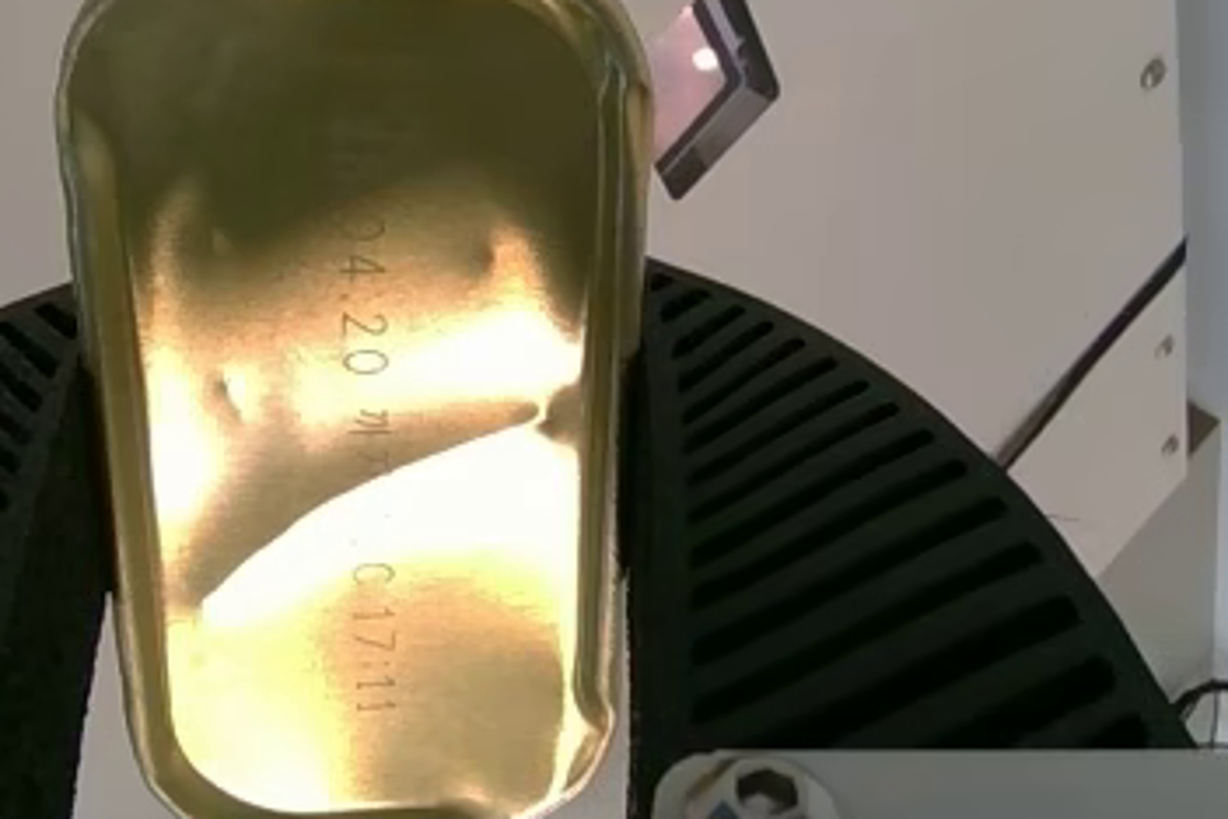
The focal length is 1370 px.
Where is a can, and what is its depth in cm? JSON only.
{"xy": [355, 82], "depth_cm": 10.7}
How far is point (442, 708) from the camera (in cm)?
12.6
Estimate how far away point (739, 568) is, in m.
0.093
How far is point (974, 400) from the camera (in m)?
0.661
